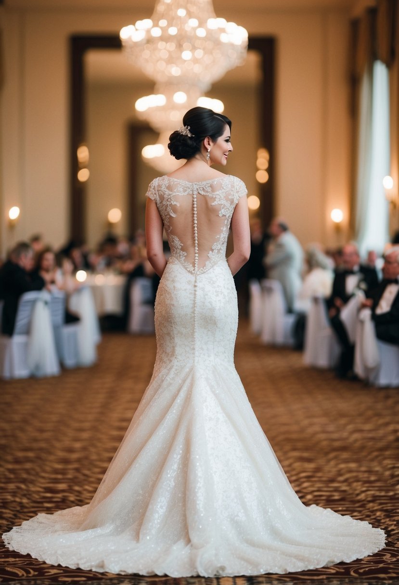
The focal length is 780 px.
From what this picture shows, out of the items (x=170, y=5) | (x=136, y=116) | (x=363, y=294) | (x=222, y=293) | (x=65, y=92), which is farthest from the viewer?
(x=136, y=116)

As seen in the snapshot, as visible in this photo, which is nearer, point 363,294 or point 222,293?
point 222,293

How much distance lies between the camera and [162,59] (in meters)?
9.76

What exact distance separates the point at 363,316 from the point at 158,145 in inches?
255

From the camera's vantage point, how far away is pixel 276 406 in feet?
20.5

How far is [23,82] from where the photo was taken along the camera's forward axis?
1371 centimetres

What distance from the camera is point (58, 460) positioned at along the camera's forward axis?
14.9 feet

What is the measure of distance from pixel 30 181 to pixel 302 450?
33.4 feet

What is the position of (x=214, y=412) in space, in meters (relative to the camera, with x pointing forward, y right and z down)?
(3.06, 0.06, 0.47)

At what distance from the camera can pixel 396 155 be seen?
10.5 m

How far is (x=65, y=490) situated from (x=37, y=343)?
4007 mm

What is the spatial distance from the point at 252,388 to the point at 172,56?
15.3 feet

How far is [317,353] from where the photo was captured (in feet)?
28.0

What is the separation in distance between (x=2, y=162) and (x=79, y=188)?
1428 millimetres

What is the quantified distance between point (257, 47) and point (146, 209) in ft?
37.2

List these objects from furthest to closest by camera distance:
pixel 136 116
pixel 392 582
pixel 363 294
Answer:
pixel 136 116
pixel 363 294
pixel 392 582

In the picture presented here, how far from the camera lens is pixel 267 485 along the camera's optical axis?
3018 millimetres

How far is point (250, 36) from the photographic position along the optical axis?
45.2ft

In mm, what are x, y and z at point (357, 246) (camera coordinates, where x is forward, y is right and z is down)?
(12609, 2576, -756)

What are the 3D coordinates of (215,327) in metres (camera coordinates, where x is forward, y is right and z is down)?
(3.19, 0.07, 0.15)

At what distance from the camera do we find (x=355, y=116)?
13.0 m

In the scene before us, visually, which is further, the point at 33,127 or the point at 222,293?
the point at 33,127

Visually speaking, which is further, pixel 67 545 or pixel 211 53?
pixel 211 53
